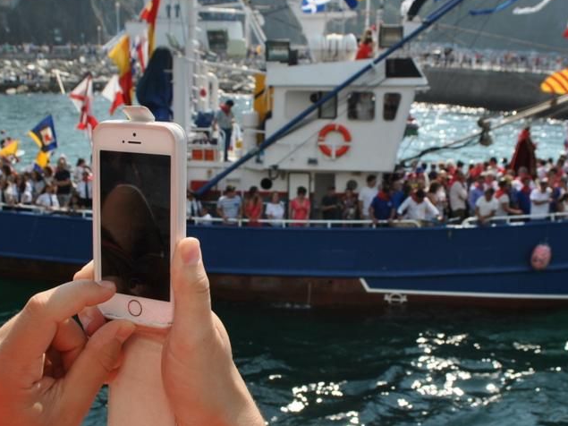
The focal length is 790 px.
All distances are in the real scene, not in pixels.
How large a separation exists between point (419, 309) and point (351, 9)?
353 inches

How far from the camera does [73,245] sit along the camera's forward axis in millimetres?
15246

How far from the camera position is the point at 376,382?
11866 millimetres

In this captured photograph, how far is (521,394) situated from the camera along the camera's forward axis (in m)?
11.6

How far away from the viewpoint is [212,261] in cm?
1458

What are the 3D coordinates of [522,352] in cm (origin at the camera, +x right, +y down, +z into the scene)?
(400, 233, 1307)

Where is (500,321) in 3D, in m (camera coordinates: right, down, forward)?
(3.96, 1.99, 14.28)

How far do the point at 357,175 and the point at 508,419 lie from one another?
6.37 meters

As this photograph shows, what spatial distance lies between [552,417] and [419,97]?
2325 inches

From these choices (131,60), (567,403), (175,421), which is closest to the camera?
(175,421)

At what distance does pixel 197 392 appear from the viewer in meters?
1.80

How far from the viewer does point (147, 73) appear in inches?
627

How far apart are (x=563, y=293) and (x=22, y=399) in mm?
14182

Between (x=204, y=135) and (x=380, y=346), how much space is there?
637 cm

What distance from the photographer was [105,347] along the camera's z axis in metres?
1.85

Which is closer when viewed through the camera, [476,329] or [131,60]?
[476,329]

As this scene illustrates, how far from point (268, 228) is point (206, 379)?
491 inches

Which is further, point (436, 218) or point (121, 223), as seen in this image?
point (436, 218)

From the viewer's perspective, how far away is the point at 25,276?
16.0 metres

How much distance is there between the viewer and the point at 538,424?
1069cm

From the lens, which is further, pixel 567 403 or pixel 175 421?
pixel 567 403

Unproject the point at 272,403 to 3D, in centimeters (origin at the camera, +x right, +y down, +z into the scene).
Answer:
(-16, 270, 1121)

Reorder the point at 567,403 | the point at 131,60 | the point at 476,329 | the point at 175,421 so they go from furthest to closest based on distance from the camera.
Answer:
the point at 131,60, the point at 476,329, the point at 567,403, the point at 175,421
